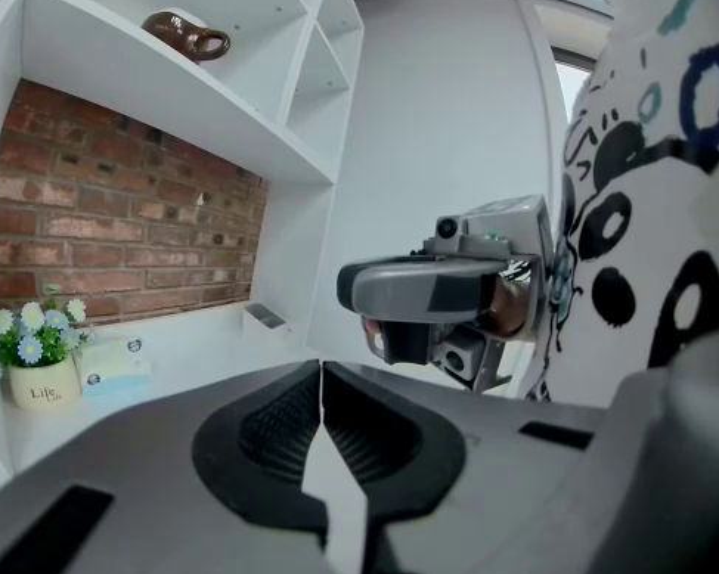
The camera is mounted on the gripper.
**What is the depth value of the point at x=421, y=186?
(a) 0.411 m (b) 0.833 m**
b

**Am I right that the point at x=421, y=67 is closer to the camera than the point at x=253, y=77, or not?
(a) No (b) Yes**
a

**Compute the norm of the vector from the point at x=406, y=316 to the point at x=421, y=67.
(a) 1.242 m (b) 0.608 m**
a

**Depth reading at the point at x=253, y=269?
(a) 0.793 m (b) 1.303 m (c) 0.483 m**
a

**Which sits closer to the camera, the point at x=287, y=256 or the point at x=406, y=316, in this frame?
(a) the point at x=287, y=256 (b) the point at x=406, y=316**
b

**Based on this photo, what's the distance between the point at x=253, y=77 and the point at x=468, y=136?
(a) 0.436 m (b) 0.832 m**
b

